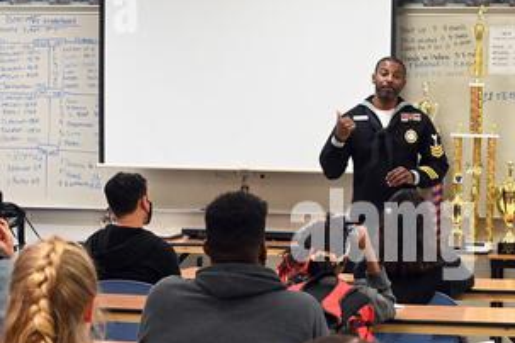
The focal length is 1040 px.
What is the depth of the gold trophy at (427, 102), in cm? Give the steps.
Endpoints: (422, 85), (435, 116)
True size ≈ 20.3 cm
Size in the image = sqrt((435 - 422)^2 + (116 - 85)^2) = 34 px
Depth = focal length * true size / size in the image = 1040 * 20.3 / 34 = 620.9 cm
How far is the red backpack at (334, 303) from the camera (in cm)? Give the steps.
Endpoints: (313, 279), (373, 339)
True size ≈ 27.4 cm
Size in the image = sqrt((373 - 313)^2 + (339 - 279)^2) = 85 px
Depth = focal length * true size / size in the image = 1040 * 27.4 / 85 = 335.2 cm
